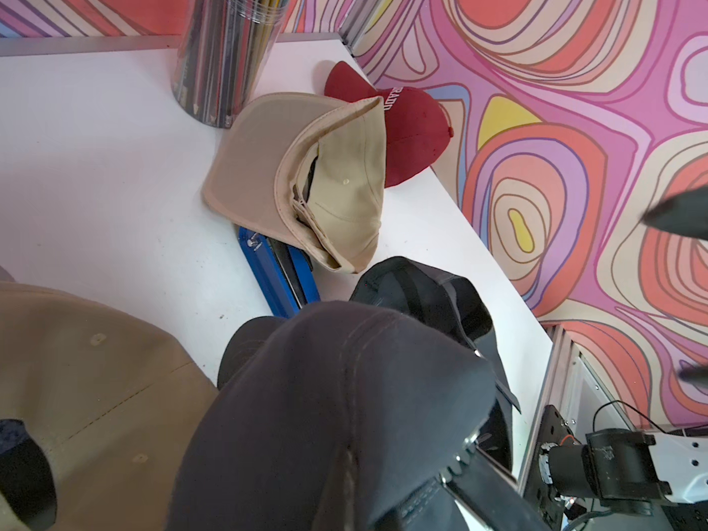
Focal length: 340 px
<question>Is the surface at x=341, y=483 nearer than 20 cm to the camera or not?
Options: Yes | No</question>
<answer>Yes</answer>
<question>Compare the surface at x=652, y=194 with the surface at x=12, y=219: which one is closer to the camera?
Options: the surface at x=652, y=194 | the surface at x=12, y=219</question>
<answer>the surface at x=12, y=219</answer>
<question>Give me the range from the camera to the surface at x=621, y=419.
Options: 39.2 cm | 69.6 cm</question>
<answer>69.6 cm</answer>
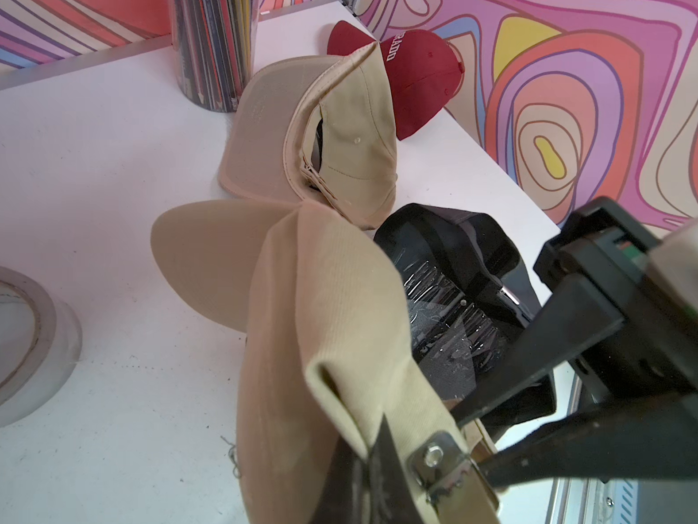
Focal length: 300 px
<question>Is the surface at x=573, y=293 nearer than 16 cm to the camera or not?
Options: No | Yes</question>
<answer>Yes</answer>
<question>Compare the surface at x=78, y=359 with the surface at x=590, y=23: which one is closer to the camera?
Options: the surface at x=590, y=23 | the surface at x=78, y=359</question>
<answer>the surface at x=78, y=359</answer>
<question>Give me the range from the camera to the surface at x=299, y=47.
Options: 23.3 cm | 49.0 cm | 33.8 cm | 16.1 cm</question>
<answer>49.0 cm</answer>
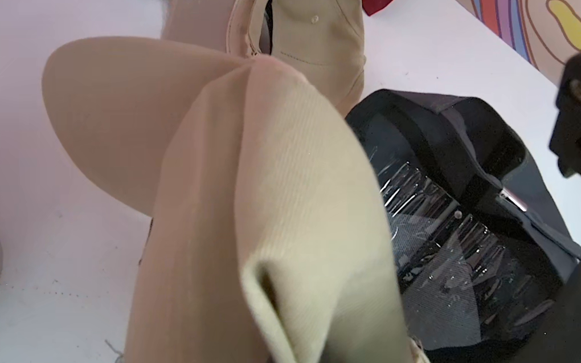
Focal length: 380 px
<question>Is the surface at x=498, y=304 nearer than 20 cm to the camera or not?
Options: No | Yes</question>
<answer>No</answer>
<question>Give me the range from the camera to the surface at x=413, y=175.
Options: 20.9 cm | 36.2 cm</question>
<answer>36.2 cm</answer>
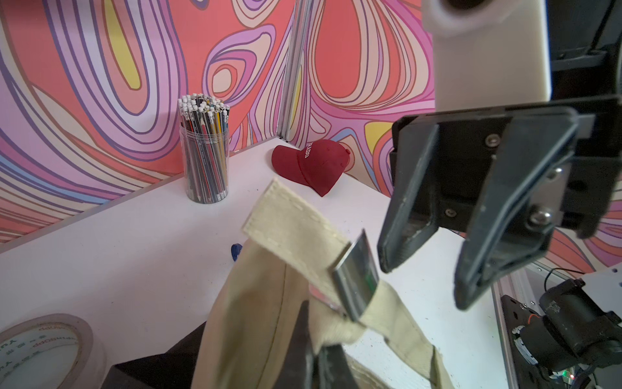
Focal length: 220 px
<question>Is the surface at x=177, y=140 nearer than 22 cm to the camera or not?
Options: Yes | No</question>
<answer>No</answer>
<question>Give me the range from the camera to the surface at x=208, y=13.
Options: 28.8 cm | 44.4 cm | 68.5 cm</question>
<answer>44.4 cm</answer>
